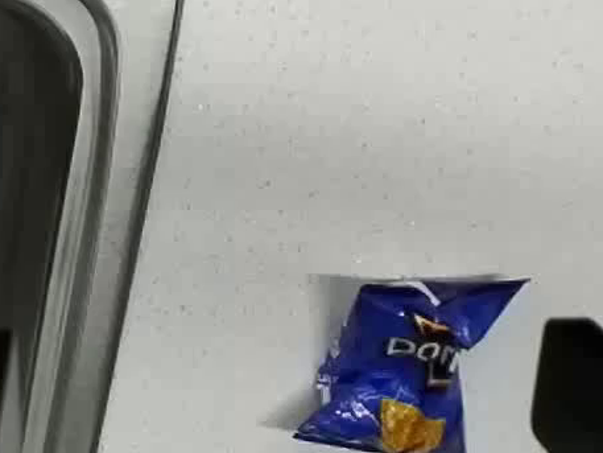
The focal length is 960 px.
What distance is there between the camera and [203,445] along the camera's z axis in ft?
2.174

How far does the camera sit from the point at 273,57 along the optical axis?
575mm

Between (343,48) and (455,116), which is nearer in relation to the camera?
(343,48)

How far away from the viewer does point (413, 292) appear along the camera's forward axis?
0.632 m

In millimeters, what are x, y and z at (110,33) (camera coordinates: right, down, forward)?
(-106, -108, 530)

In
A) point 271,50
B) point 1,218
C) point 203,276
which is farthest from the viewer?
point 1,218

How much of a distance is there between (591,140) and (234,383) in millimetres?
282

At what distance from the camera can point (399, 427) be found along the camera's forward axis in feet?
2.164

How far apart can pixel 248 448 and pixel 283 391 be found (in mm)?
49

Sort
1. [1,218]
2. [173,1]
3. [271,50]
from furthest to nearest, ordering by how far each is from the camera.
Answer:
[1,218], [271,50], [173,1]

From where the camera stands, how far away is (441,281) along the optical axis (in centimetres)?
68.1

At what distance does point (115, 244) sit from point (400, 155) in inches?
7.44

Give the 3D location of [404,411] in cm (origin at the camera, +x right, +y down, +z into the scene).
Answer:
(6.5, 12.1, 65.5)

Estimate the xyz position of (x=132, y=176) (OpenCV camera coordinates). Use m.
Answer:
(-0.100, -0.030, 0.566)

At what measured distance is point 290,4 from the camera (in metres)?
0.566

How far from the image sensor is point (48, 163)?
57.3cm

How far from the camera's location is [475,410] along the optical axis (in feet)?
2.428

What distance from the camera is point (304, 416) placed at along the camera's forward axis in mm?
686

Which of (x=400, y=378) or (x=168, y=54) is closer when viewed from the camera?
(x=168, y=54)

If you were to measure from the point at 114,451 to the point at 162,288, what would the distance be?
123mm

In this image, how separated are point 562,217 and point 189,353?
0.882 feet

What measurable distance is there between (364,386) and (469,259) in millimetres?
114

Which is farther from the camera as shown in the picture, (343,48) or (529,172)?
(529,172)
